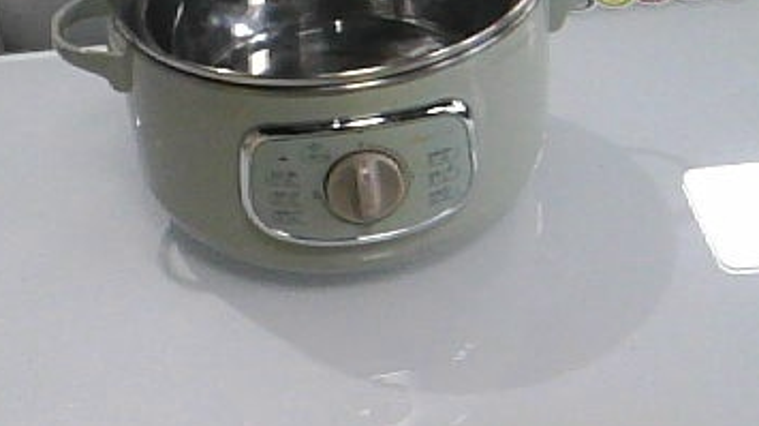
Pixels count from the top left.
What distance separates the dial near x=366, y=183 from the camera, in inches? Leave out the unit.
20.3
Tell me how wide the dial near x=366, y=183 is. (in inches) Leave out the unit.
1.6
